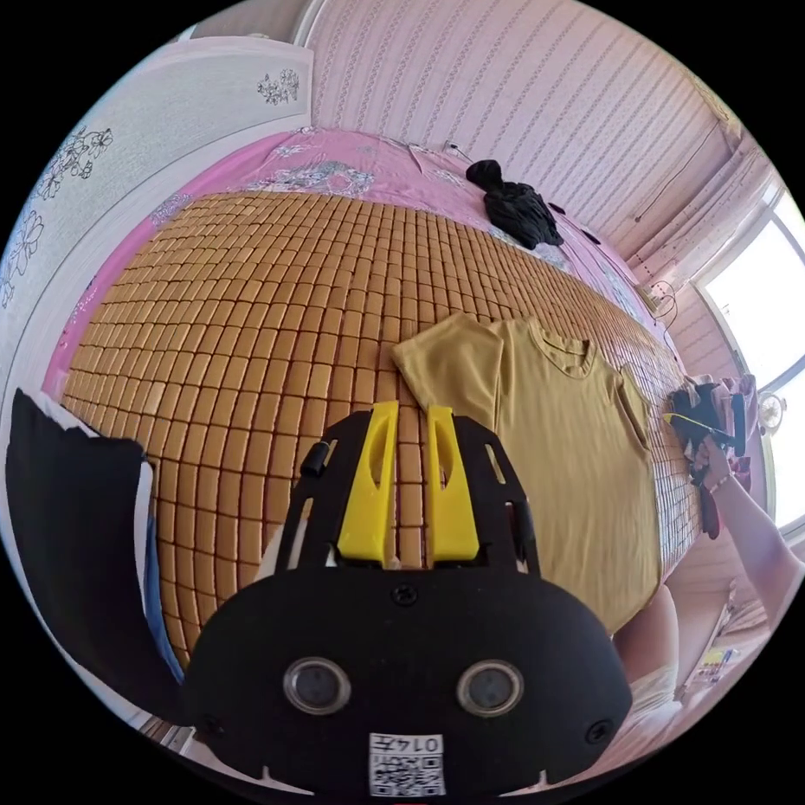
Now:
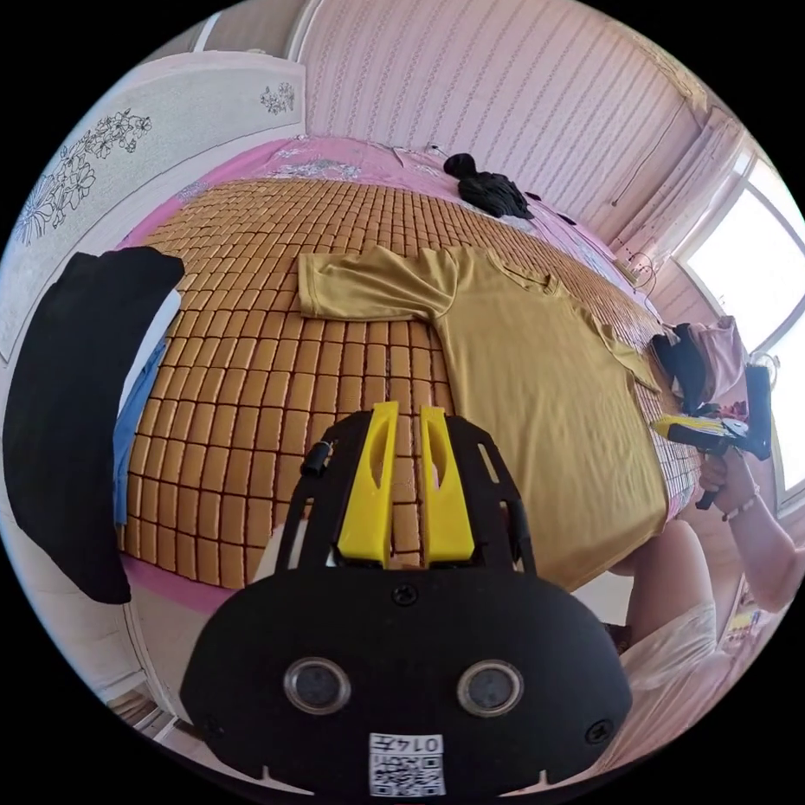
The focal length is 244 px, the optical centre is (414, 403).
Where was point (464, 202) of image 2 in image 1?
[494, 229]
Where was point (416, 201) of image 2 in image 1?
[443, 232]
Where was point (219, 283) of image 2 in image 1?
[195, 404]
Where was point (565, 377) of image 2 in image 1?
[595, 499]
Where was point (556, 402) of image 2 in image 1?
[582, 536]
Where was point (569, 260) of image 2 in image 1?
[601, 303]
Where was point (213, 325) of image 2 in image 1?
[203, 488]
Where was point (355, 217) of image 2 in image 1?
[369, 269]
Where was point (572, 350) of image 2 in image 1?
[606, 455]
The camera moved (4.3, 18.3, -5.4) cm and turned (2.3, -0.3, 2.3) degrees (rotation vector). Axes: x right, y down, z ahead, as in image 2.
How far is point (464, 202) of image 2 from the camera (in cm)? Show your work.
Same point in image 1: (494, 229)
Lens distortion: too large to triangulate
Estimated depth: about 62.0 cm
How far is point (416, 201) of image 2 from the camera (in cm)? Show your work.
Same point in image 1: (443, 232)
Lens distortion: too large to triangulate
Estimated depth: about 51.2 cm
